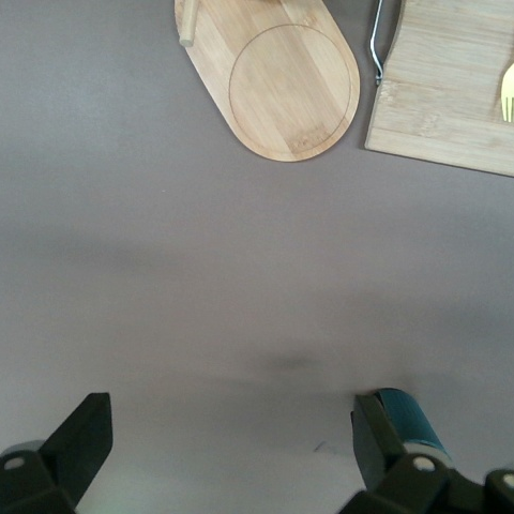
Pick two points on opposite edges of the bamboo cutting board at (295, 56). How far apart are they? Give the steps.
True span ≈ 13.5 cm
Opposite edges: (215, 102), (339, 31)
Apparent span = √((339 − 215)² + (102 − 31)²) = 143 px
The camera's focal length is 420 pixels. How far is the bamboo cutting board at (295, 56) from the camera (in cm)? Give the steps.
Depth = focal length × true span ÷ apparent span = 420 × 13.5 ÷ 143 = 39.7 cm
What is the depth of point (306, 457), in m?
0.52
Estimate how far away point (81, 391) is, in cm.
51.7
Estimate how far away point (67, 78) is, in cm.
42.7
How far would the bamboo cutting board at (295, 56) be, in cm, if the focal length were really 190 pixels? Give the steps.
Depth = focal length × true span ÷ apparent span = 190 × 13.5 ÷ 143 = 17.9 cm
